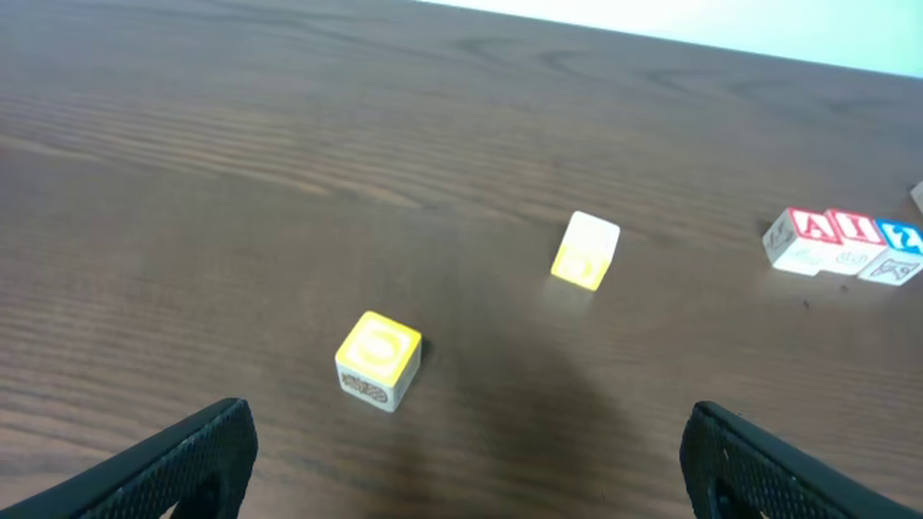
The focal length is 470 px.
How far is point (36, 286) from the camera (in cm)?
24.6
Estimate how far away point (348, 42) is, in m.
0.46
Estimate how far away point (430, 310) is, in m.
0.27
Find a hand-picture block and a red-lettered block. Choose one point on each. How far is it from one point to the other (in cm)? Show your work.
Hand-picture block: pixel (891, 268), depth ≈ 31.0 cm
Red-lettered block: pixel (802, 244), depth ≈ 29.9 cm
Gap across the image ≈ 6.9 cm
Depth gap = 31.0 - 29.9 = 1.1 cm
Straight-line distance = √(gap across the image² + depth gap²) = √(6.9² + 1.1²) = 7.0 cm
